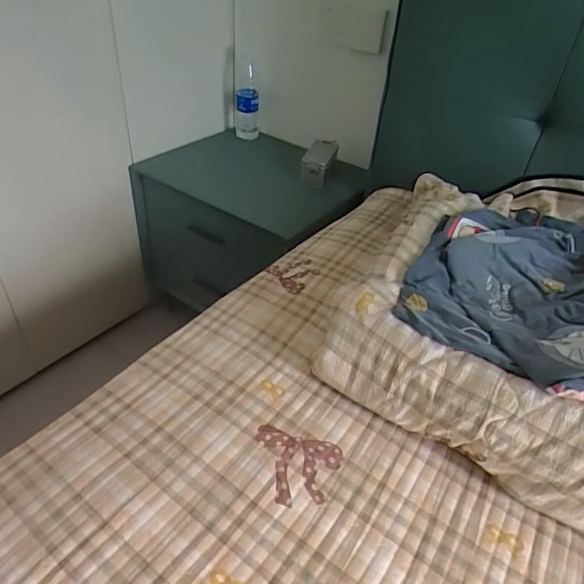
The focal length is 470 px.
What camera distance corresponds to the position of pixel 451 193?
2.453 feet

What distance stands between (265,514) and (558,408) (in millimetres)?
303

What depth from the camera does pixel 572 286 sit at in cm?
61.1

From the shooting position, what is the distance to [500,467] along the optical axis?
48.0 centimetres

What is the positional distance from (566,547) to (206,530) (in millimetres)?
353

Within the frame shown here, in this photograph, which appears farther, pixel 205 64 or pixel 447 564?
pixel 205 64

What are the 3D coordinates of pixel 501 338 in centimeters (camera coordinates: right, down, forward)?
(23.7, 5.2, 53.6)

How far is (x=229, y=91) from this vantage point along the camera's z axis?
1.28 metres

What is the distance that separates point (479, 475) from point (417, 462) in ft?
0.23

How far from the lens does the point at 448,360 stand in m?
0.51

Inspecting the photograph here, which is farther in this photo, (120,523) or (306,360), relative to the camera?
(306,360)

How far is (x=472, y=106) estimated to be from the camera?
122.9 cm

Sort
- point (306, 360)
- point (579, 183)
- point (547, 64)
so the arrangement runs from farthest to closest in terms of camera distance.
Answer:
point (547, 64) > point (579, 183) > point (306, 360)

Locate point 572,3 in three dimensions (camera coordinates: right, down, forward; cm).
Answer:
(60.4, -62.0, 101.7)

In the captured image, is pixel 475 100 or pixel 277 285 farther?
pixel 475 100

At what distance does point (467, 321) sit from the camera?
56.5 centimetres

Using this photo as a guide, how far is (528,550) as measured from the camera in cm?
46.2

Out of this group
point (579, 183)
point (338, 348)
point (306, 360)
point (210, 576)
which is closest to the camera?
point (210, 576)

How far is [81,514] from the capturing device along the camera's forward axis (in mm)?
451

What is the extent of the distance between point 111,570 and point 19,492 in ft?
0.45

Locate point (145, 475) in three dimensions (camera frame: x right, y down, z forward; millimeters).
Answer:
(-151, 189, 487)

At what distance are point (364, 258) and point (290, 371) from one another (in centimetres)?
27.3

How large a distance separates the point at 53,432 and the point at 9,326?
62.5 cm
